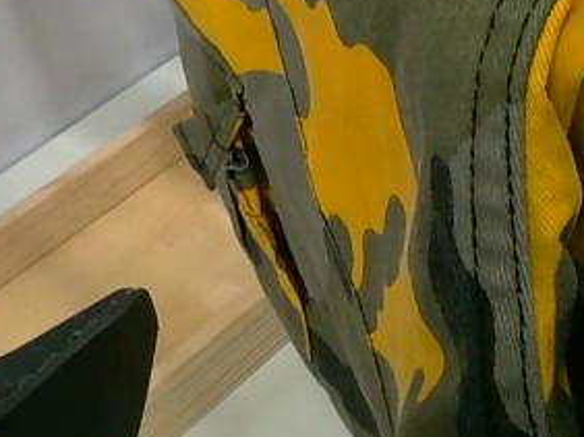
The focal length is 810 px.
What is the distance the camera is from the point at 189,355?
1.665 ft

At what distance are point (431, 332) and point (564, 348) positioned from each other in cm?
2.4

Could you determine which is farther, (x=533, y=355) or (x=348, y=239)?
(x=348, y=239)

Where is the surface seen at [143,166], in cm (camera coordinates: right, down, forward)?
(-12.5, -4.4, 69.8)

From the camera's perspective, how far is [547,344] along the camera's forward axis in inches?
4.85

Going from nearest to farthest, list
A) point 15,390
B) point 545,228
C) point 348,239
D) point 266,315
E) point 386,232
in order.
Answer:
point 15,390, point 545,228, point 386,232, point 348,239, point 266,315

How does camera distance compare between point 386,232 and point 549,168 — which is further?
point 386,232

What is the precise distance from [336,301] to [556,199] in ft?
0.339

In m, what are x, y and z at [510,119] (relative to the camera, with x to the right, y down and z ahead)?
(0.032, -0.014, 0.114)

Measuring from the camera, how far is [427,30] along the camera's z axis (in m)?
0.127

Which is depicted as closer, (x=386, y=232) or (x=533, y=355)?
(x=533, y=355)

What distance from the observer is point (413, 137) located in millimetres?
137

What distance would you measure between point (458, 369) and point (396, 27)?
0.191 ft

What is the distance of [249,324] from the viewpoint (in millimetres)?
527

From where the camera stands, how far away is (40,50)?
2.571ft

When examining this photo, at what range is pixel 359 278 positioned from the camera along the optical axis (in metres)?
0.187

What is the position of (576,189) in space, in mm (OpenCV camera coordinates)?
(42, -4, 118)

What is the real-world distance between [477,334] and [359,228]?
0.055 m

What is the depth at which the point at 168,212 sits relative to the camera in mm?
674

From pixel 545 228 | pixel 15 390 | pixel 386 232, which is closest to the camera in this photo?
pixel 15 390

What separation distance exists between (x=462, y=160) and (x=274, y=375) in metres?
0.438

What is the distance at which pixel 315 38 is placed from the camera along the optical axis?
0.171m

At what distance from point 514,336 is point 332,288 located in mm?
94
